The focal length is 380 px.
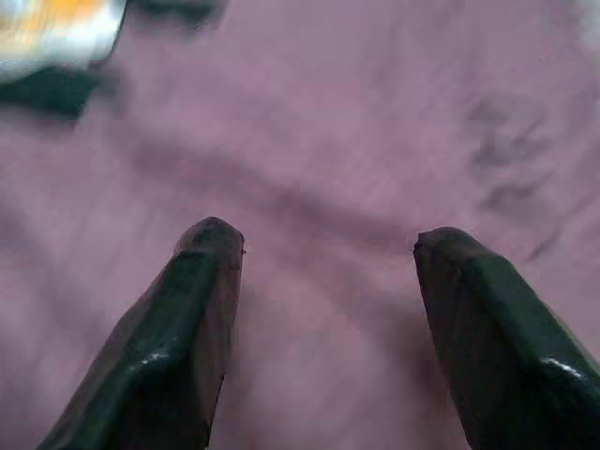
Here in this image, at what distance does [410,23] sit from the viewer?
1.172 ft

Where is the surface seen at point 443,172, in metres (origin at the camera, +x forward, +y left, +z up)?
(0.204, -0.077, 0.026)

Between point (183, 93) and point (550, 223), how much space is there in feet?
0.681

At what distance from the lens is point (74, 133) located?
183mm

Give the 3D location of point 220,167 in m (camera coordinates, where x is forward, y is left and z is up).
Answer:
(0.179, 0.036, 0.025)

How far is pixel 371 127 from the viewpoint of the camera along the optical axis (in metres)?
0.230

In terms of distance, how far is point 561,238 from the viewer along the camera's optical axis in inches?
7.06

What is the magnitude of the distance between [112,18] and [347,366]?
307 mm

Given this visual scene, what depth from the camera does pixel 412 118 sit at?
246 millimetres

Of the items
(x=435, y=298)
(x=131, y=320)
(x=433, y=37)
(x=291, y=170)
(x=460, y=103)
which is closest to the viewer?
(x=131, y=320)

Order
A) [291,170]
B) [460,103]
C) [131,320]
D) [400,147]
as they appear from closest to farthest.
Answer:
[131,320] < [291,170] < [400,147] < [460,103]

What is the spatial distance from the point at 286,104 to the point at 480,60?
7.54 inches

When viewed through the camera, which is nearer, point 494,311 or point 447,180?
point 494,311

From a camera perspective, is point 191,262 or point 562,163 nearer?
point 191,262

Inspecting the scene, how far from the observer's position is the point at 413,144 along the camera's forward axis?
0.732ft

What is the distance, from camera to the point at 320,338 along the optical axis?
111 millimetres

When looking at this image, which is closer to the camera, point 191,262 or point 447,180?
point 191,262

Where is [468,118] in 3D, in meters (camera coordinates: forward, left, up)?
(0.255, -0.113, 0.069)

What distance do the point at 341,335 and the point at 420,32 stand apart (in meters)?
0.325

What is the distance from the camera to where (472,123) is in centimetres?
25.2

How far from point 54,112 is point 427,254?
0.638 ft

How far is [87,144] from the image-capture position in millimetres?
178
